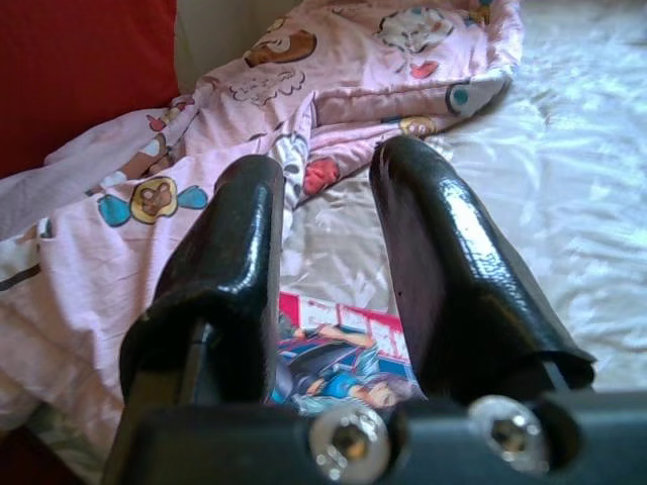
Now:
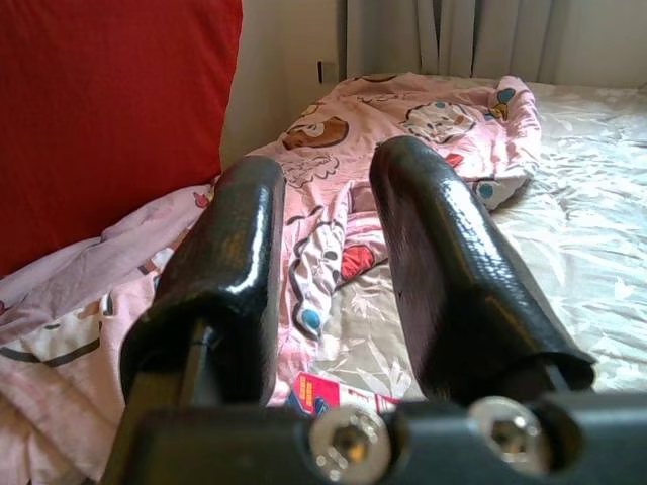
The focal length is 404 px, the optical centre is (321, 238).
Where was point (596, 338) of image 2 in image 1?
[568, 239]
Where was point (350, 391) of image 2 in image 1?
[310, 303]
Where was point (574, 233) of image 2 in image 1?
[553, 137]
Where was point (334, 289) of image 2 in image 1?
[296, 204]
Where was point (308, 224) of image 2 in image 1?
[268, 140]
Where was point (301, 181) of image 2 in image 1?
[264, 98]
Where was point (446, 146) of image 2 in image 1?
[421, 54]
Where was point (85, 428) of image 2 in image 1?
[32, 353]
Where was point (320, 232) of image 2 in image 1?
[280, 146]
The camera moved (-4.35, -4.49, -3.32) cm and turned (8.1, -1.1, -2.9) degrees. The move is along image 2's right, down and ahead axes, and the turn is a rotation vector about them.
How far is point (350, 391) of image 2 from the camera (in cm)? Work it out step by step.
Same point in image 1: (310, 303)
Lens distortion: small
Without the rotation = (310, 303) rotated by (-8.1, 1.1, 2.9) degrees = (313, 363)
Parallax in x = 313 - 350 = -37 px
Pixels from centre = 313 - 321 = -8 px
Depth = (focal length * move right - pixels from centre * move ahead) / parallax = (404 * (-4.35) - (-8) * (-3.32)) / (-37) = (-1757.4 - 26.56) / (-37) = -1783.96 / (-37) = 48.2 cm
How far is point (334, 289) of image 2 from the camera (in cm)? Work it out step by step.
Same point in image 1: (296, 204)
Lens distortion: small
Without the rotation = (296, 204) rotated by (-8.1, 1.1, 2.9) degrees = (304, 260)
Parallax in x = 304 - 334 = -30 px
Pixels from centre = 304 - 321 = -17 px
Depth = (focal length * move right - pixels from centre * move ahead) / parallax = (404 * (-4.35) - (-17) * (-3.32)) / (-30) = (-1757.4 - 56.44) / (-30) = -1813.84 / (-30) = 60.5 cm
